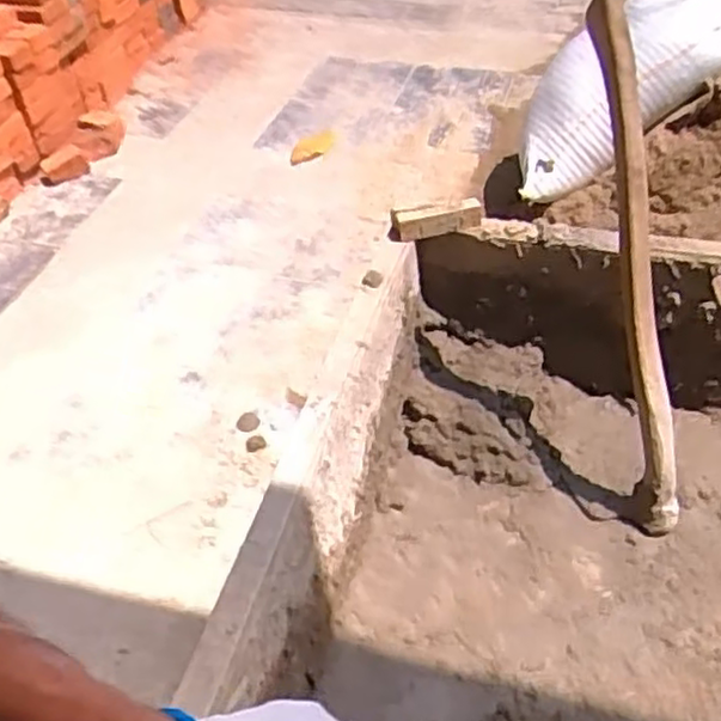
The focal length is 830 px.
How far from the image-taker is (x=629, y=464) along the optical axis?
1317 millimetres

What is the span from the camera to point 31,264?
1775 mm

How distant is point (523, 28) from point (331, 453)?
194.6cm

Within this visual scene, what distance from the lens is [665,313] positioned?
48.77 inches

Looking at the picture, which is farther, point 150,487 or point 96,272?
point 96,272

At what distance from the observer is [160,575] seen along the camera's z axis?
1211 mm

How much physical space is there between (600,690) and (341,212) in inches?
43.93

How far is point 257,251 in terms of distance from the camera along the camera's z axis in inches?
69.29

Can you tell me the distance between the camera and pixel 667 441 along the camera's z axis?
1.122m

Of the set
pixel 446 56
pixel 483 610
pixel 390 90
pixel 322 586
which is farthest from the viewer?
pixel 446 56

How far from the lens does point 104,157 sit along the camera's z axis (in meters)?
2.034

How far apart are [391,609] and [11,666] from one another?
81.2 cm

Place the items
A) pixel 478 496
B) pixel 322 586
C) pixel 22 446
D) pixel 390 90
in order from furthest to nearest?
pixel 390 90, pixel 22 446, pixel 478 496, pixel 322 586

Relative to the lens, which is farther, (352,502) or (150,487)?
(150,487)

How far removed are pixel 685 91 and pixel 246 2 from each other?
1668 millimetres

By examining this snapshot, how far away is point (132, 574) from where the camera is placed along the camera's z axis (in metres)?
1.212

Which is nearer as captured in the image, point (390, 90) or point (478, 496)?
point (478, 496)

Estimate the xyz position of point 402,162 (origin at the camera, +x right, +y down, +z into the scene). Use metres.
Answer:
(0.102, -0.481, 2.023)

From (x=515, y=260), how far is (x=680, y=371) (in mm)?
319

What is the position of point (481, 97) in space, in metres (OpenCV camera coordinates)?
(0.317, -0.689, 2.180)

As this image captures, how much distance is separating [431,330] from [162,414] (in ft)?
1.621

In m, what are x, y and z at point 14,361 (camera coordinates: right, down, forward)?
(-0.659, 0.003, 1.618)

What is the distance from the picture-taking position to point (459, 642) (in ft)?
3.612
